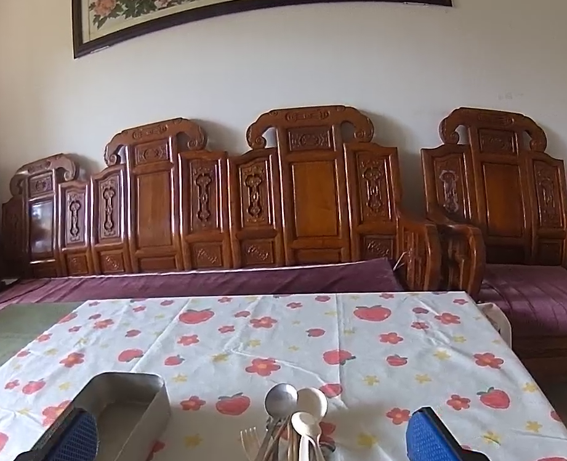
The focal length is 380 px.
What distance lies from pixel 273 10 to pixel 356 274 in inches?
46.83

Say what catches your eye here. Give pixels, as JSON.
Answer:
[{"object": "tin", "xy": [125, 434]}]

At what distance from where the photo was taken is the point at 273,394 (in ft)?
1.501

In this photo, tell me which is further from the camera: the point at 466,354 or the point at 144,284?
the point at 144,284

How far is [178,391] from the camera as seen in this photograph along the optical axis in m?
0.523

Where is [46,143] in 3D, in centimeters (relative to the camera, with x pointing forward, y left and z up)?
(173.9, 125.1, 53.3)

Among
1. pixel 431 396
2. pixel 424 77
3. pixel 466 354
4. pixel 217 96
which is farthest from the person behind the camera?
pixel 217 96

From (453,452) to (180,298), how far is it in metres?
0.908

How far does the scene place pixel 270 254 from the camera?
154.6cm

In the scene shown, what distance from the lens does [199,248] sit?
5.224 ft

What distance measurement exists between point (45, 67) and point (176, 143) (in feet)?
3.231

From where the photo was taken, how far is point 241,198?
5.165ft

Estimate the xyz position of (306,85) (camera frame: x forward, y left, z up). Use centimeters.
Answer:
(154.1, -10.6, 62.4)

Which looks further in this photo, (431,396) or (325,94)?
(325,94)

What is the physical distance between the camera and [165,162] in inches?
63.94

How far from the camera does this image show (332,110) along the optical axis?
1506 mm

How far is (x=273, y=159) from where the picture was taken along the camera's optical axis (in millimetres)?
1560

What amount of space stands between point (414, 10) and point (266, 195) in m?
1.081
